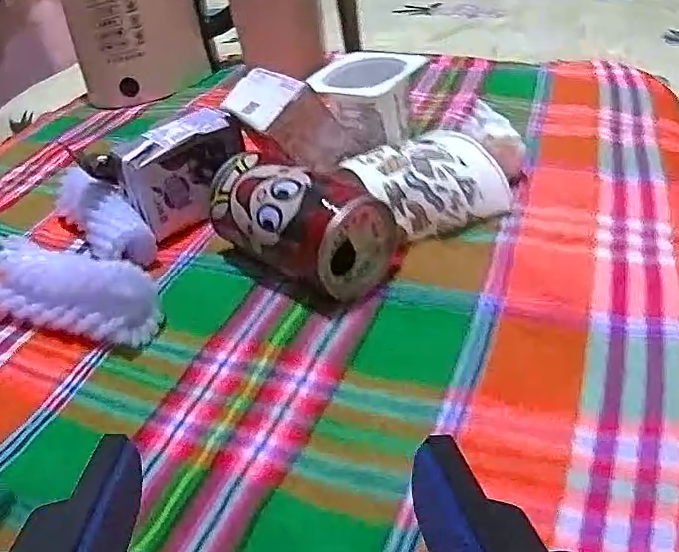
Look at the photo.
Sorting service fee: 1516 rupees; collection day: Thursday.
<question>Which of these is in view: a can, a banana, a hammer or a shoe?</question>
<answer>Can</answer>
<question>How far does the camera sit from pixel (317, 225), in millimeters?</question>
<answer>253 mm</answer>
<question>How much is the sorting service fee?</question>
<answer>1516 rupees</answer>
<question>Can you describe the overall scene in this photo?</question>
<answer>A pile of used packaging, including a can with a cartoon face, a patterned cup and small cartons, lies on a brightly coloured plaid cloth. Two pale, bumpy foam-like pieces sit to the left, and two dark gripper fingers reach in from the bottom edge.</answer>
<question>what depth is the patterned paper cup at (432, 196) at
Report lengths in millimeters.</question>
<answer>300 mm</answer>
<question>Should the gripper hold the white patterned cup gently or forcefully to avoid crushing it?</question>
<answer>Gently</answer>
<question>distance from camera to the white cup at (367, 91), in millimeters?</question>
<answer>332 mm</answer>
